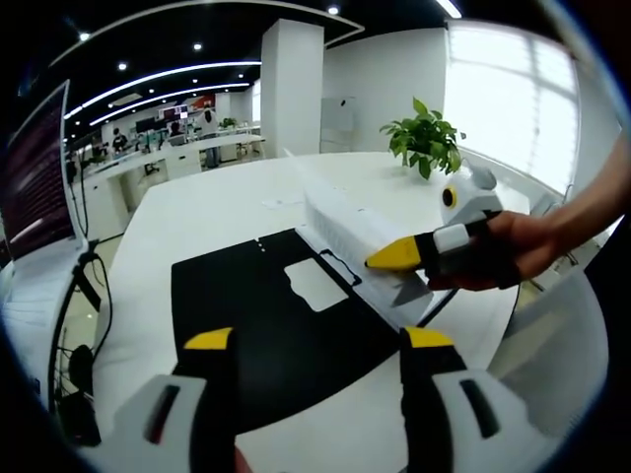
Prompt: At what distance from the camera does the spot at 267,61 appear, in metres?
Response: Around 2.144 metres.

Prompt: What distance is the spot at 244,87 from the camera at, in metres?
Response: 5.586 metres.

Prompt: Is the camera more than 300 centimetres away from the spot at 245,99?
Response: Yep.

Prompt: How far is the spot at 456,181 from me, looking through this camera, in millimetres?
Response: Close to 198 millimetres.

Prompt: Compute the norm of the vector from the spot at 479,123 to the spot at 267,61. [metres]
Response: It comes to 2.905 metres.

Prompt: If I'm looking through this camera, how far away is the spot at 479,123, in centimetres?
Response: Depth: 153.3 centimetres.

